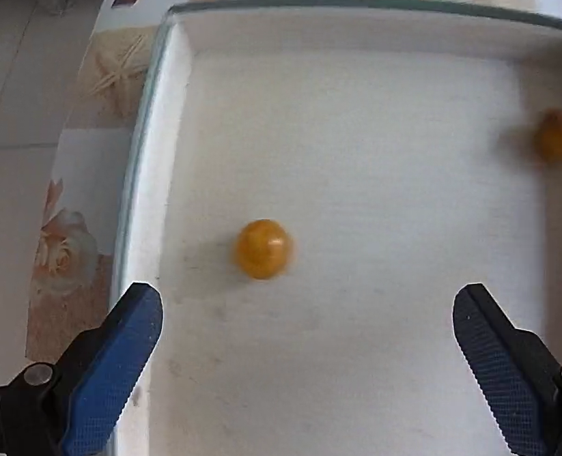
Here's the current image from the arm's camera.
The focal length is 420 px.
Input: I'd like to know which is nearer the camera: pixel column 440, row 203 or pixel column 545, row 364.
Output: pixel column 545, row 364
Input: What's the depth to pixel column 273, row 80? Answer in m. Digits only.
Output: 0.188
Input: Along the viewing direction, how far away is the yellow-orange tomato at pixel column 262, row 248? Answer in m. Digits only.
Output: 0.155
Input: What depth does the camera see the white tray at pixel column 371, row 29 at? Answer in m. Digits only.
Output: 0.172
